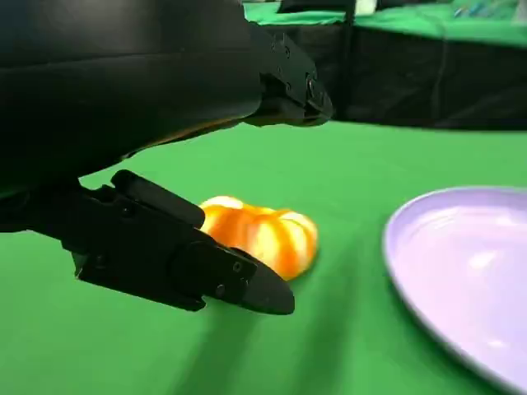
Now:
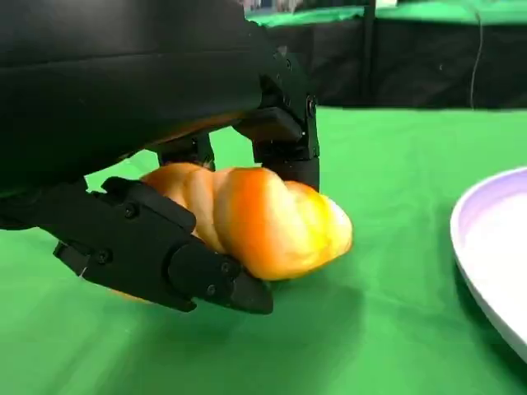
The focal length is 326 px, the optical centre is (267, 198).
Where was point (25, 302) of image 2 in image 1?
hidden
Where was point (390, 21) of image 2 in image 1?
[366, 29]
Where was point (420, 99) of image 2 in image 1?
[390, 101]
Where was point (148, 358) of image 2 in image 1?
[197, 312]
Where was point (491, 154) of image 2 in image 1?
[428, 171]
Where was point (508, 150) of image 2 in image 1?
[441, 168]
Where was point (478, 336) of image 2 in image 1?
[393, 297]
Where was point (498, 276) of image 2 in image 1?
[411, 262]
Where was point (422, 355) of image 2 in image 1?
[360, 308]
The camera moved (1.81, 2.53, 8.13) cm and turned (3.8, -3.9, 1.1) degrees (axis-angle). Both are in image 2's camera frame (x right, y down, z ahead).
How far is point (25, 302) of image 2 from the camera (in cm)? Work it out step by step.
Match in image 1: hidden, so can't triangulate
Depth ≈ 16.9 cm
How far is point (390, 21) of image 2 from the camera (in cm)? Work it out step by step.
Match in image 1: (366, 29)
Lens distortion: small
Without the rotation = (366, 29) rotated by (-3.8, 3.9, -1.1) degrees = (384, 50)
Shift in y = 50 - 21 = 29 px
Pixels from centre = 50 - 198 = -148 px
Depth = (focal length × move down - pixels from centre × move ahead) / shift = (326 × 2.53 - (-148) × 8.13) / 29 = (824.78 - (-1203.24)) / 29 = 2028.02 / 29 = 69.9 cm
